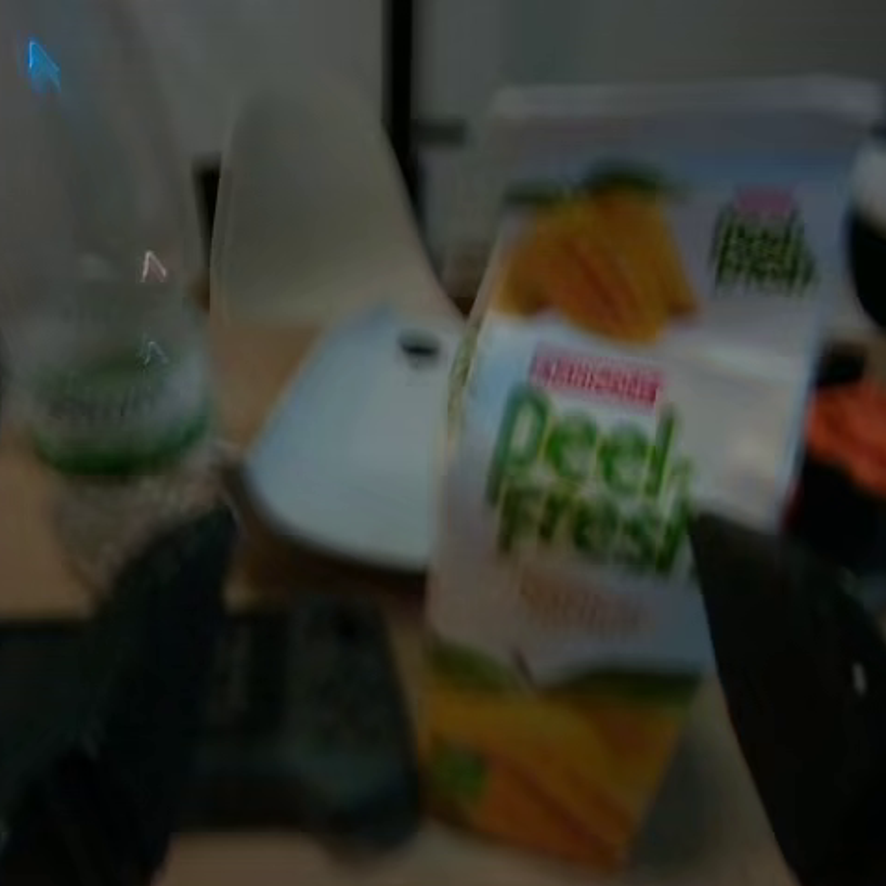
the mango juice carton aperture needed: 2.7 inches.
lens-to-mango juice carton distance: 6.2 inches.
